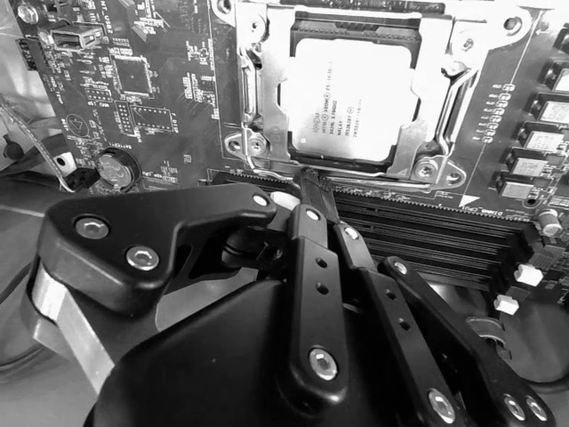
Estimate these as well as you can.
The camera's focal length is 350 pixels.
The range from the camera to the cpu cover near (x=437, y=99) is 121 millimeters.
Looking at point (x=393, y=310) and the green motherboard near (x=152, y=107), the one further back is the green motherboard near (x=152, y=107).
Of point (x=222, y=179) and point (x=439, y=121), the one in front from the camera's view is point (x=439, y=121).
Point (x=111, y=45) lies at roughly 145 millimeters from the camera.
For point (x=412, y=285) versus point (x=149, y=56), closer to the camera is point (x=412, y=285).
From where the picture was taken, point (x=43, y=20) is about 146 millimeters away.
